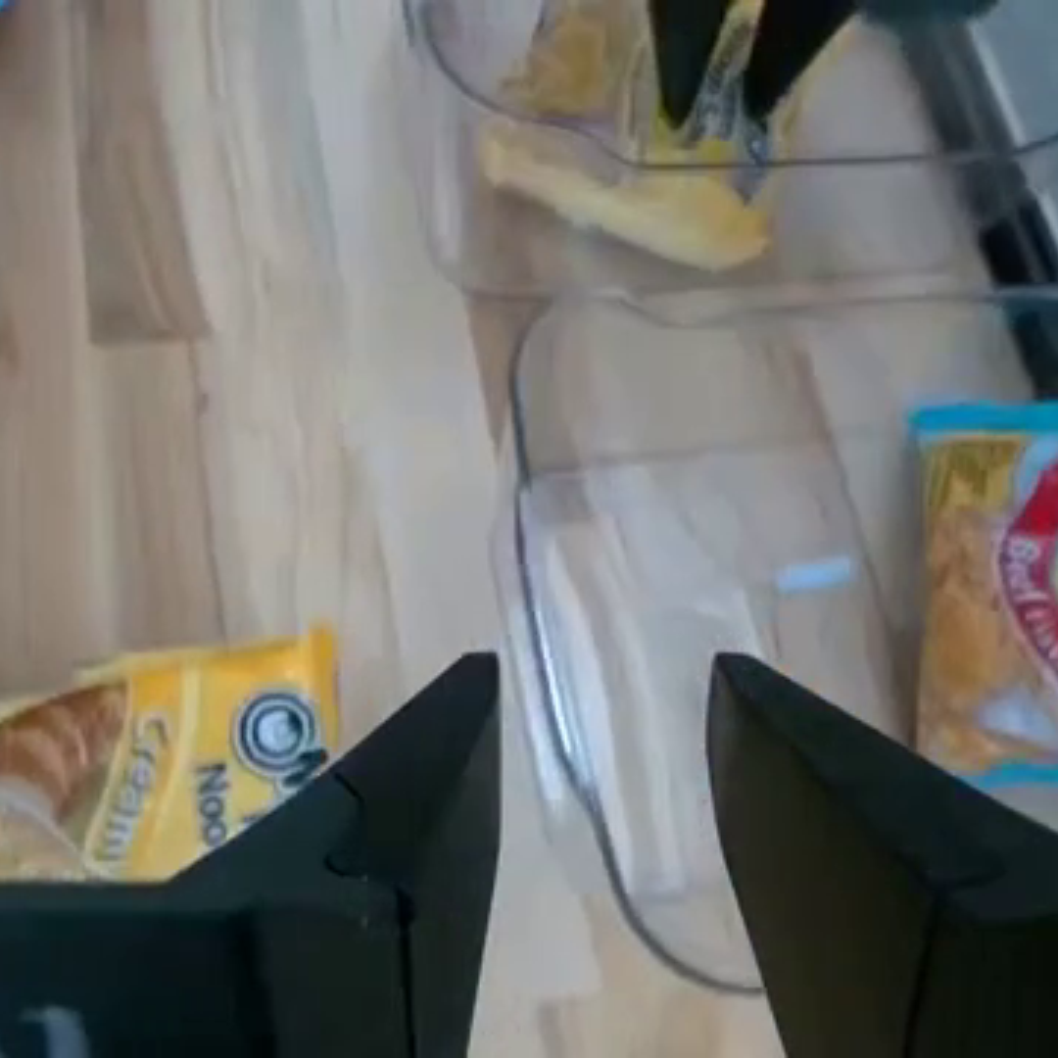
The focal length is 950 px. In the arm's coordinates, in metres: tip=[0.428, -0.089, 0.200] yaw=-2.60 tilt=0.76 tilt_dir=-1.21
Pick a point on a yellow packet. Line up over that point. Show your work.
Yellow packet: pixel (101, 780)
Going straight down, the gripper lands at: (461, 829)
Gap right in the image ≈ -0.097 m
Gap up in the image ≈ 0.007 m
Image right, in the arm's axes = (cos(yaw), sin(yaw)) = (cos(-2.60), sin(-2.60)) = (-0.857, -0.516)
Image up, in the arm's axes = (-sin(yaw), cos(yaw)) = (0.516, -0.857)
Move = gap right × image right + gap up × image up = -0.097 × (-0.857, -0.516) + 0.007 × (0.516, -0.857) = (0.087, 0.044) m
Goal = tip + move = (0.428, -0.089) + (0.087, 0.044) = (0.515, -0.045) m
Length of the move = √(0.087² + 0.044²) = 0.097 m
Lined up to begin with (within 0.02 m)? 0.097 ≥ 0.02, so no
